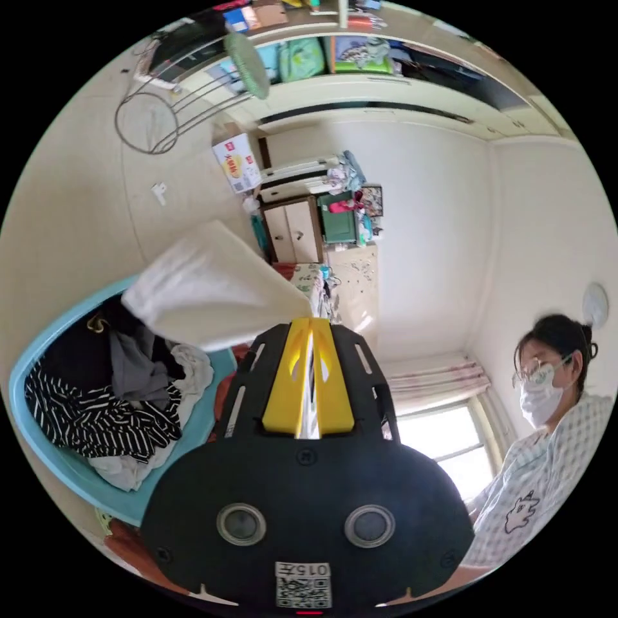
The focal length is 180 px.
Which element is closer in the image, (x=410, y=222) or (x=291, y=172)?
(x=291, y=172)

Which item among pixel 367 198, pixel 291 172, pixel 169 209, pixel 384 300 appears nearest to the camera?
pixel 169 209

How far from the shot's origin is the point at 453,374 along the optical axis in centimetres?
265.0

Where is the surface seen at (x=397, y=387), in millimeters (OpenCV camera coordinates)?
(1513, 1248, 2829)

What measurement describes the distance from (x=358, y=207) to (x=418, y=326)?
7.046ft

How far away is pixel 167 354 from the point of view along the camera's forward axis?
58.9 cm

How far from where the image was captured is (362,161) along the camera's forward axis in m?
1.743

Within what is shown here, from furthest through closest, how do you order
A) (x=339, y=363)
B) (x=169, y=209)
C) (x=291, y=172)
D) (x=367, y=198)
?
(x=367, y=198), (x=291, y=172), (x=169, y=209), (x=339, y=363)

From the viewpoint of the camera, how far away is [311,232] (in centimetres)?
170.2

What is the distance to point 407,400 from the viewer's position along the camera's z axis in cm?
259.4

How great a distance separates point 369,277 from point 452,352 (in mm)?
2391

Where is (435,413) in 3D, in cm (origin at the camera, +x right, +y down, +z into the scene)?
(225.9, 177.3, 254.9)

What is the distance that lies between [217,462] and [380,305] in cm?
288.2

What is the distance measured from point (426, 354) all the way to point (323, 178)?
131.93 inches

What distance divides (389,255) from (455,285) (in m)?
1.226

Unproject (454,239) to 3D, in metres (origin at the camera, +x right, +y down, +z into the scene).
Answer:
(2.046, -1.091, 1.960)

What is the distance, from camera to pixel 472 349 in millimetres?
2573

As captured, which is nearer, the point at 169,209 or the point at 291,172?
the point at 169,209

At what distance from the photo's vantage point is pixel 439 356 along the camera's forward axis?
3009 mm

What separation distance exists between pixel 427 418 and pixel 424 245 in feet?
9.460

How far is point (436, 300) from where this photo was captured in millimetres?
2471

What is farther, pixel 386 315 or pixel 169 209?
pixel 386 315

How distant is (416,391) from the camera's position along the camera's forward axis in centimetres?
267.8
